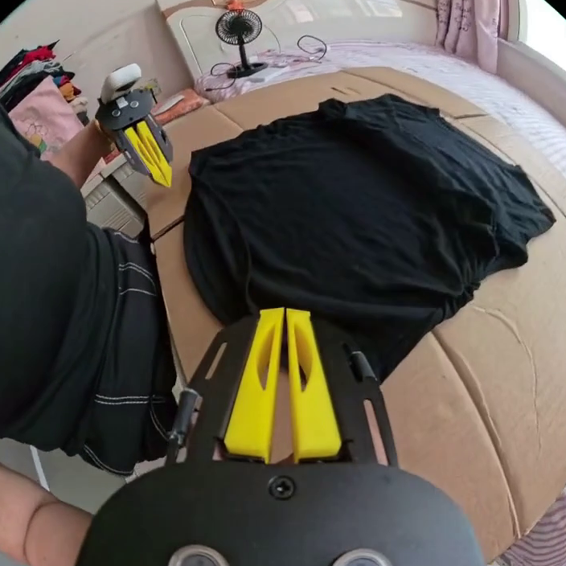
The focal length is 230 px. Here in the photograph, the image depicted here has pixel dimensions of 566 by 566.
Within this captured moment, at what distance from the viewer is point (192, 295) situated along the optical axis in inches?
12.28

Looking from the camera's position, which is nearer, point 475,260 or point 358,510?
point 358,510

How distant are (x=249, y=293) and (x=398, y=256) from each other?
7.49 inches

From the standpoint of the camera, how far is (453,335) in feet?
0.706

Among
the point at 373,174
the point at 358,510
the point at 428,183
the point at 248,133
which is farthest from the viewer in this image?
the point at 248,133

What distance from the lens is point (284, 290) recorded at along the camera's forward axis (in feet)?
0.900

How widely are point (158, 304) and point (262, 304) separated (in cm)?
20.0

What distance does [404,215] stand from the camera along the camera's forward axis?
0.288m

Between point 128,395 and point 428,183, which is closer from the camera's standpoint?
point 128,395

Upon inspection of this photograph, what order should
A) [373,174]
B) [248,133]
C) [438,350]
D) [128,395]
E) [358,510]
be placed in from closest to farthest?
[358,510]
[438,350]
[128,395]
[373,174]
[248,133]

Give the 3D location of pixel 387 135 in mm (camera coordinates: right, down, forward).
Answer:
(193, -283, 355)

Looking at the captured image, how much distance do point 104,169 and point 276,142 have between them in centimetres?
95.3

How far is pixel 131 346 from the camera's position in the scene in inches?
11.18

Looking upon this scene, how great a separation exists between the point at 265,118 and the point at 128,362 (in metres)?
0.628

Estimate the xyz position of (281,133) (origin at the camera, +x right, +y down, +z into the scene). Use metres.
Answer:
(-0.003, -0.323, 0.437)

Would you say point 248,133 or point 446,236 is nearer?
point 446,236

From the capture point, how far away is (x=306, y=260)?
0.937 ft

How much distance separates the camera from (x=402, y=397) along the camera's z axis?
19.8 cm

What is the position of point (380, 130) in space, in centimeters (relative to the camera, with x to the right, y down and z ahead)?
(18.3, -29.7, 36.1)

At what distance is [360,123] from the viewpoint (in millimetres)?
381

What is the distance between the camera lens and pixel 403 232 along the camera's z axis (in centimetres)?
27.5

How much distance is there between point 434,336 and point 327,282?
5.56 inches

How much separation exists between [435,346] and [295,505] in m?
0.249
